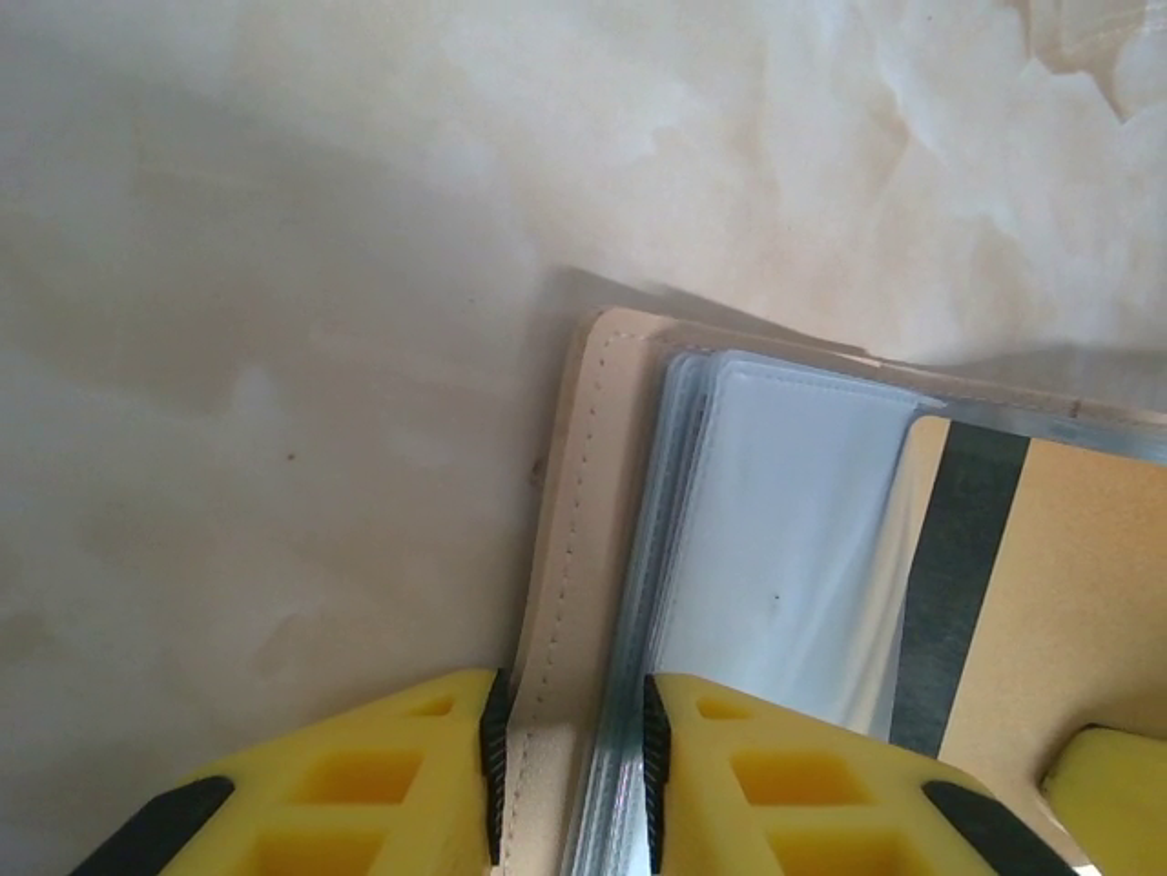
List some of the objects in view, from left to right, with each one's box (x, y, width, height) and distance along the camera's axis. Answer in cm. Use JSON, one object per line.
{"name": "brown card", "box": [941, 440, 226, 423], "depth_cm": 12.0}
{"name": "yellow object", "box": [1043, 728, 124, 148], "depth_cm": 11.2}

